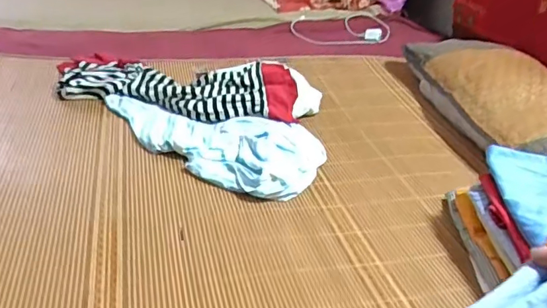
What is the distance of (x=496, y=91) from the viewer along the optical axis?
3.407 ft

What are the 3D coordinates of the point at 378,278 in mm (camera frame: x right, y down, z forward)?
(143, 171, 663)

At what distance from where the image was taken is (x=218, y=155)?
0.841 meters

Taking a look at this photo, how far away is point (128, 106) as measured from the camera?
3.161 ft

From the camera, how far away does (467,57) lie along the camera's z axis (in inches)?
46.66

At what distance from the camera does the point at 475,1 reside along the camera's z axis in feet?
4.853

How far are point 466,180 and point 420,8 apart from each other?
3.627 ft

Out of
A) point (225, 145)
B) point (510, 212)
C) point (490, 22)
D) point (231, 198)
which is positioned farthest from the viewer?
point (490, 22)

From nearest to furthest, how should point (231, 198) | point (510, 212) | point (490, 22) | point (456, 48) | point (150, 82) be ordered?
point (510, 212), point (231, 198), point (150, 82), point (456, 48), point (490, 22)

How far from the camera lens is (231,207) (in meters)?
0.740

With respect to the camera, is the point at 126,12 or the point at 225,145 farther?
the point at 126,12

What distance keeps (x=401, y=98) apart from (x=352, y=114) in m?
0.156

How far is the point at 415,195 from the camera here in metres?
0.851

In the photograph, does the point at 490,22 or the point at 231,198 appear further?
the point at 490,22

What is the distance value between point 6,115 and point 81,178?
0.865 ft

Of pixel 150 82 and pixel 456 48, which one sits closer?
pixel 150 82

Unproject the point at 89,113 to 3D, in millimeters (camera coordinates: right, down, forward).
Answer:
(-366, -81, 938)

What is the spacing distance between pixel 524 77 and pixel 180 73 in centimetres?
79.3

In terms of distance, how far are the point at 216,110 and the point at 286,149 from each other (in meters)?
0.189

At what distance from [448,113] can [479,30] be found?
52.6 cm

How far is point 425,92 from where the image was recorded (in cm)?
118.2

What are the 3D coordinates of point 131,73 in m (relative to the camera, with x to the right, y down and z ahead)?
(-0.309, -0.176, 1.035)

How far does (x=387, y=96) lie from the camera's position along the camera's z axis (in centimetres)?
119.5
